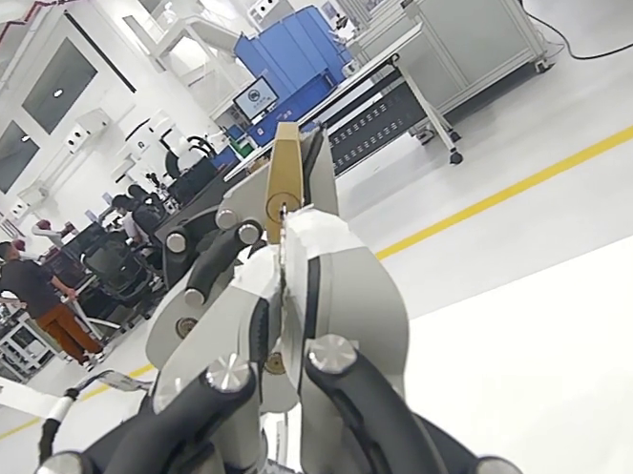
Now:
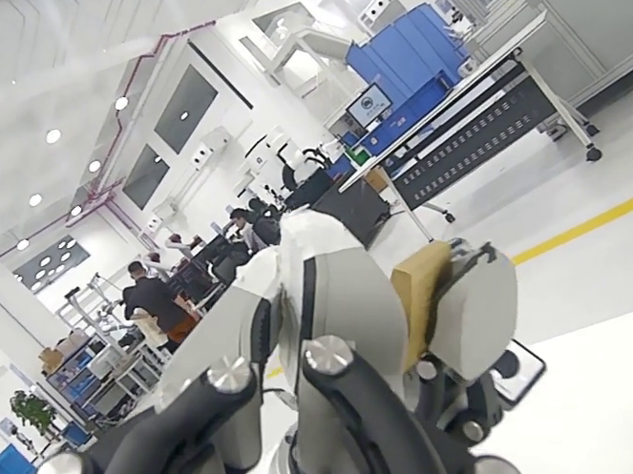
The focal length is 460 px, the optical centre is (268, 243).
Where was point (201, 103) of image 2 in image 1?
[78, 81]
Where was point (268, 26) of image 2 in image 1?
[155, 8]
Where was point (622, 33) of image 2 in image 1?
[481, 52]
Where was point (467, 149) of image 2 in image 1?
[346, 146]
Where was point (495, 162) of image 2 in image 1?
[369, 162]
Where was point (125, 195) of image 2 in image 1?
out of view
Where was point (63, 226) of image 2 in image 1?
out of view
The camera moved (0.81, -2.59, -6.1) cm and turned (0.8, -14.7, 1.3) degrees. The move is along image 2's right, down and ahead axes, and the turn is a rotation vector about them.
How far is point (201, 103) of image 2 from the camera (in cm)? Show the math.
In image 1: (78, 81)
Lens distortion: small
Corrected for the turn = (78, 81) rotated by (-0.8, 14.7, -1.3) degrees = (203, 102)
Shift in x = 203 − 201 = 2 px, too small to triangulate
Estimated depth ≈ 640.8 cm
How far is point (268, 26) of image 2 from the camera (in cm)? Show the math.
In image 1: (155, 8)
Lens distortion: small
Corrected for the turn = (155, 8) rotated by (-0.8, 14.7, -1.3) degrees = (271, 24)
Shift in x = 271 − 268 = 3 px, too small to triangulate
Estimated depth ≈ 656.9 cm
